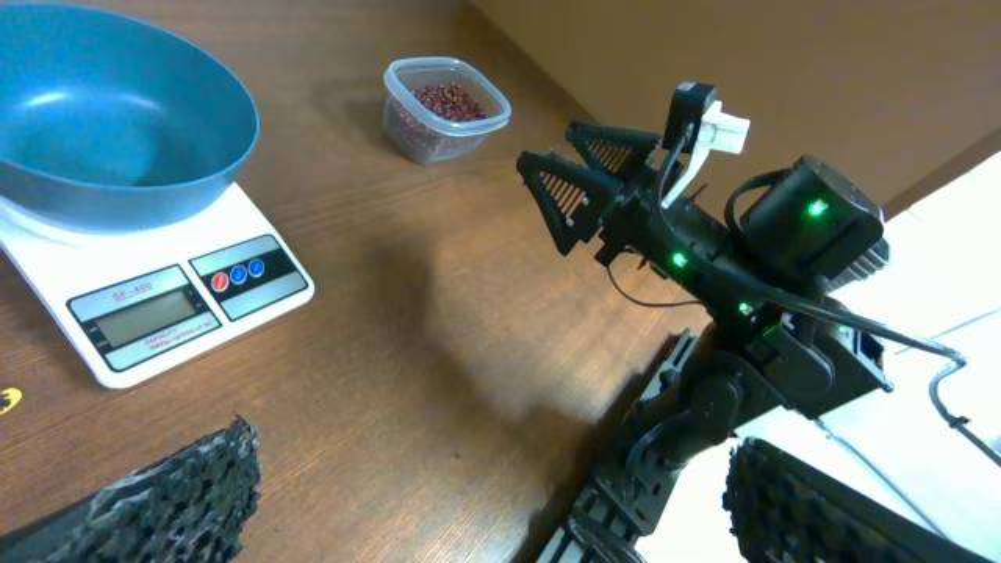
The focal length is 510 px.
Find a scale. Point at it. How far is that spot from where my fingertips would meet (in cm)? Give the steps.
Where the fingertips would meet: pixel (496, 461), depth ≈ 9.5 cm
Scale: pixel (150, 294), depth ≈ 33.1 cm
Ahead = object depth − fingertip depth = 33.1 − 9.5 = 23.6 cm
Right of the fingertips ≈ -23.0 cm
Down from the fingertips ≈ -2.5 cm
Straight-line distance = √(ahead² + right² + down²) = √(23.6² + (-23.0)² + (-2.5)²) = 33.0 cm
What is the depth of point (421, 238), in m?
0.527
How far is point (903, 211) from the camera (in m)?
0.722
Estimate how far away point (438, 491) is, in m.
0.373
